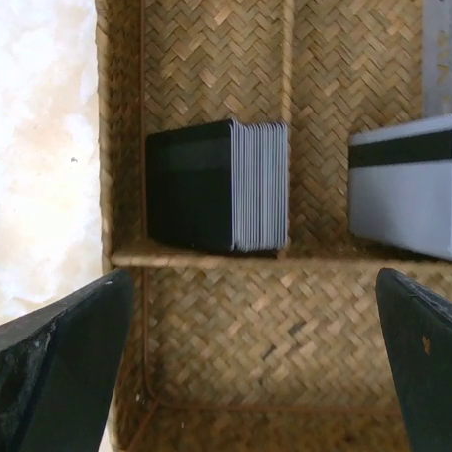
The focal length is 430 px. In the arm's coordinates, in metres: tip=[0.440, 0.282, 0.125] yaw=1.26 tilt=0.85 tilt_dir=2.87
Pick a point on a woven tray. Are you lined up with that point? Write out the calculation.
Woven tray: pixel (255, 367)
Where the gripper would land, going straight down: (260, 259)
Error right in the image ≈ -0.006 m
Error up in the image ≈ -0.073 m
Image right, in the arm's axes = (cos(yaw), sin(yaw)) = (cos(1.26), sin(1.26)) = (0.306, 0.952)
Image up, in the arm's axes = (-sin(yaw), cos(yaw)) = (-0.952, 0.306)
Move = error right × image right + error up × image up = -0.006 × (0.306, 0.952) + (-0.073) × (-0.952, 0.306) = (0.068, -0.028) m
Goal = tip + move = (0.440, 0.282) + (0.068, -0.028) = (0.508, 0.254) m
Distance to move = √(0.068² + (-0.028)²) = 0.074 m
Lined up (within 0.02 m)? 0.074 ≥ 0.02, so no
